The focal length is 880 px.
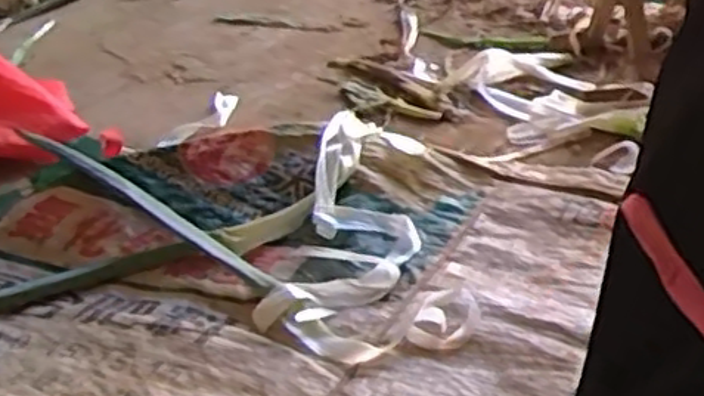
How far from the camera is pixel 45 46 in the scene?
4.830 feet

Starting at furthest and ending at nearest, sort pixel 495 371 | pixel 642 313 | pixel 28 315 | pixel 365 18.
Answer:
pixel 365 18, pixel 28 315, pixel 495 371, pixel 642 313

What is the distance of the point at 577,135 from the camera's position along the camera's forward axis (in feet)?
3.440

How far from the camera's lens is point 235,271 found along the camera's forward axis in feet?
2.833

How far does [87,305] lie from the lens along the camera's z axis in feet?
2.710

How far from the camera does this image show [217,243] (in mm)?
883

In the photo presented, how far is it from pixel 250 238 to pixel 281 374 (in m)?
0.206

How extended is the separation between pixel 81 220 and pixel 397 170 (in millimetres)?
338

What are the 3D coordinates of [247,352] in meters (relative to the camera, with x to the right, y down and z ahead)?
(-0.089, 0.131, 0.748)

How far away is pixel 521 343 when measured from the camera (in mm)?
723

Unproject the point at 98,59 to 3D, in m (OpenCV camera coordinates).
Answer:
(-0.412, -0.224, 1.440)

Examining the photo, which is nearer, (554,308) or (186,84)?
(554,308)

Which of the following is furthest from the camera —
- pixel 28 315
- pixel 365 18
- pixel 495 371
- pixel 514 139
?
pixel 365 18

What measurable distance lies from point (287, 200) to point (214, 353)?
22.6cm

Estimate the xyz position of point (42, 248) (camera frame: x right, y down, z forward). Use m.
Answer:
(-0.316, 0.052, 0.897)

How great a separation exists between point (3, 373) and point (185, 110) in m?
0.551

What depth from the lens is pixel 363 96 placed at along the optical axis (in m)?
1.216

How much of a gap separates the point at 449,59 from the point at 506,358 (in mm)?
671

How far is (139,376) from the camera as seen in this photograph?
0.742m

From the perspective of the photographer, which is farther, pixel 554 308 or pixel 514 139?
pixel 514 139

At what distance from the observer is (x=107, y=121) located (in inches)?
48.74

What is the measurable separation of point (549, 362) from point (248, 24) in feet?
3.345
